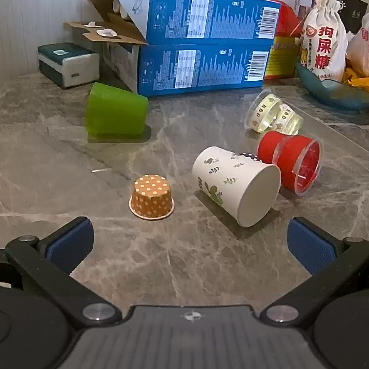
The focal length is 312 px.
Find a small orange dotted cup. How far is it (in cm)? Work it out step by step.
Pixel: (151, 197)
Edge pixels: (151, 174), (151, 219)
Size in the image = 219 − 174 = 45 px
Physical size ≈ 4.8 cm
Distance = focal length × physical size ÷ size in the image = 312 × 4.8 ÷ 45 = 33.3 cm
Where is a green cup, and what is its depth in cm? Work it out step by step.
Pixel: (116, 115)
Edge pixels: (87, 106), (145, 119)
Size in the image = √((145 − 87)² + (119 − 106)²) = 59 px
Physical size ≈ 8.5 cm
Distance = focal length × physical size ÷ size in the image = 312 × 8.5 ÷ 59 = 44.9 cm
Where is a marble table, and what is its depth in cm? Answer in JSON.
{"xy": [32, 145], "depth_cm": 40.7}
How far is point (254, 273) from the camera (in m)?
0.27
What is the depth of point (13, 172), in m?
0.35
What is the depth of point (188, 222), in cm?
32.0
